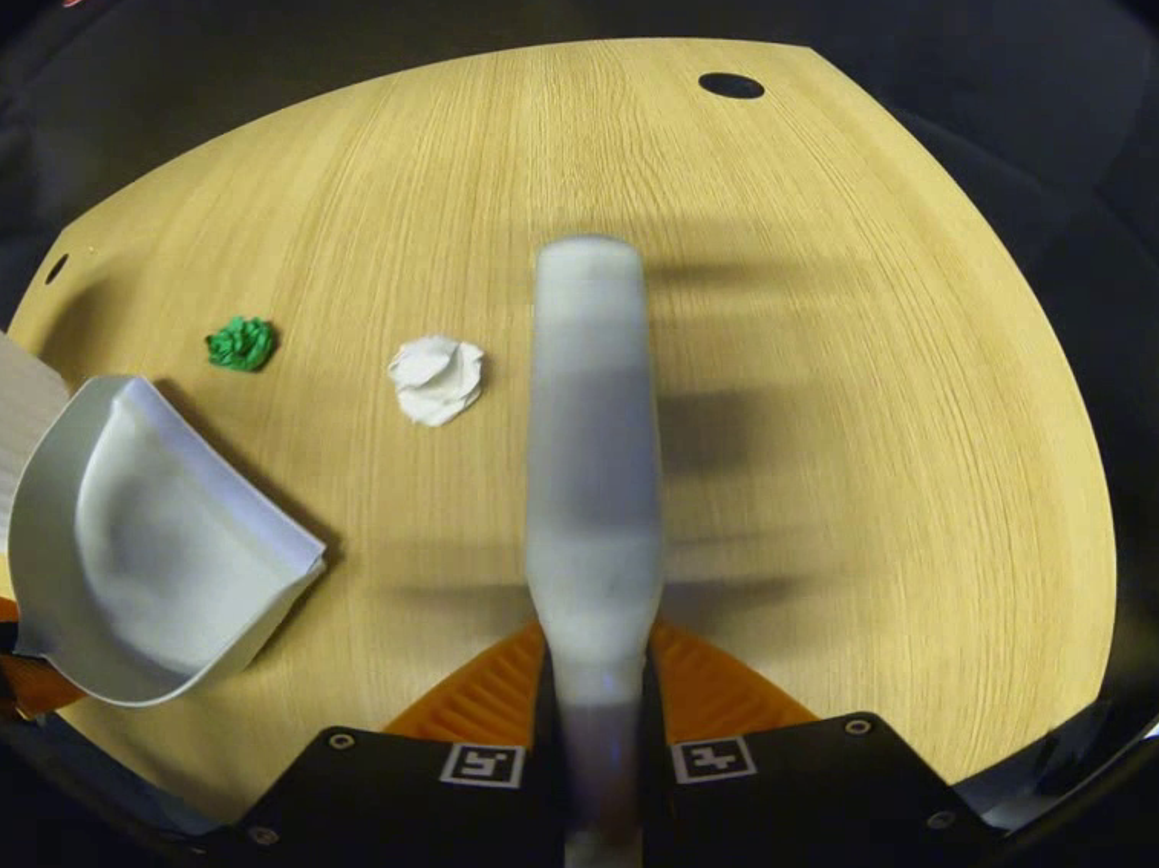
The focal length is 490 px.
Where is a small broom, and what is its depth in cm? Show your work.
Pixel: (594, 452)
Edge pixels: (525, 537), (662, 537)
Size in pixels = 662 - 525 = 137 px
True size ≈ 3.3 cm
Depth = focal length × true size / size in pixels = 490 × 3.3 / 137 = 11.8 cm
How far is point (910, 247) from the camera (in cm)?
21.7
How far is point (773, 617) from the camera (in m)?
0.155
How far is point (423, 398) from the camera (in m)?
0.194
